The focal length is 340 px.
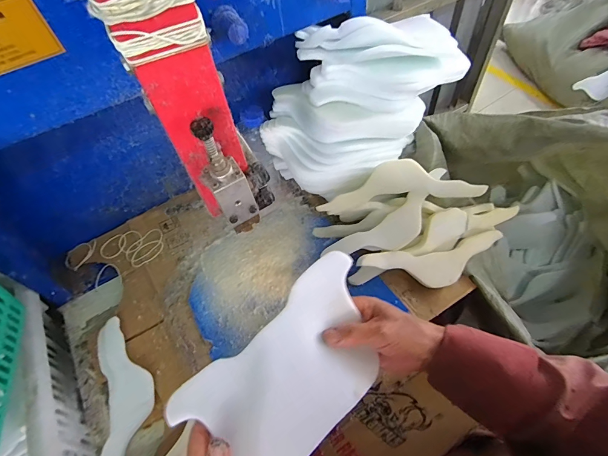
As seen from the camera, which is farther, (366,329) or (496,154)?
(496,154)

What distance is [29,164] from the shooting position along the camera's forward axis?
0.54 metres

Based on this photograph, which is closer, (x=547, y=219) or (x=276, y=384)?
(x=276, y=384)

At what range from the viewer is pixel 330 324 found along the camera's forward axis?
1.238ft

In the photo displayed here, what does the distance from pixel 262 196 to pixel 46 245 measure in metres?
0.50

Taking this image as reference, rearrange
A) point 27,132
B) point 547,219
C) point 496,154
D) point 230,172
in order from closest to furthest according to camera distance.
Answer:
point 230,172, point 27,132, point 496,154, point 547,219

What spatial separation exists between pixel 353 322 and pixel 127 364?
0.37 metres

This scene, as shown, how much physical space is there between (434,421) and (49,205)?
2.337ft

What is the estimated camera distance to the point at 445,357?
36.7 centimetres

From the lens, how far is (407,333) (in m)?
0.36

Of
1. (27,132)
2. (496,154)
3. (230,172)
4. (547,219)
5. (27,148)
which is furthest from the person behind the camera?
(547,219)

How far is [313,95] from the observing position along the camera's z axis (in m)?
0.52

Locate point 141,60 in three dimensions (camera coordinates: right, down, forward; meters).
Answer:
(-0.116, -0.120, 0.246)

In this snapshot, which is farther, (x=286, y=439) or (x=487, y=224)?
(x=487, y=224)

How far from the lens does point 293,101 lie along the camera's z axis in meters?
0.57

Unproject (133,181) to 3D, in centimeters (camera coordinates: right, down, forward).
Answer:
(-32.6, -8.8, 65.9)

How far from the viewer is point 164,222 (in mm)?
703

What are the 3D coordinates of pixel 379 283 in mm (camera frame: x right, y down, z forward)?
(128, 95, 586)

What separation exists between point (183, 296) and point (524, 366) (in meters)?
0.51

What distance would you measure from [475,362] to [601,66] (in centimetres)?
191.9

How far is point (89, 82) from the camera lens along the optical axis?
411mm

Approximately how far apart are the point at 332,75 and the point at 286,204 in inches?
10.80

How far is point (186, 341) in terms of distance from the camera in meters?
0.56
